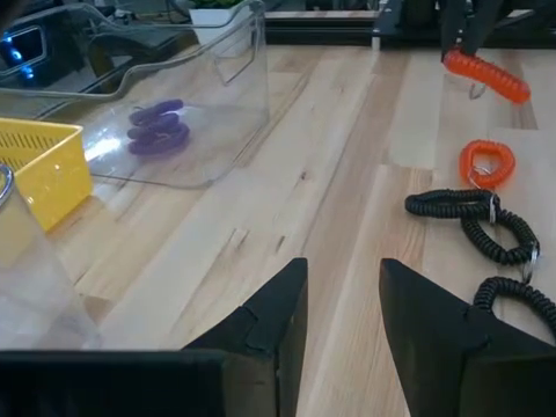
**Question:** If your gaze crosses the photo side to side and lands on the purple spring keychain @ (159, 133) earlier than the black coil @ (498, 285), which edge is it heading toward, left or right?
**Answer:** right

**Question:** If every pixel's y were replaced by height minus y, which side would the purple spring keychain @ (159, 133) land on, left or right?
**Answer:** left

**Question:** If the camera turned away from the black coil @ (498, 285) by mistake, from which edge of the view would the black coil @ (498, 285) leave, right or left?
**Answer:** right

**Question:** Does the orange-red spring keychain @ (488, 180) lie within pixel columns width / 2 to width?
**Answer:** yes

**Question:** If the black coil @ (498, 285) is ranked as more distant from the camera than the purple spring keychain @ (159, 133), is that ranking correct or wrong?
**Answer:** wrong

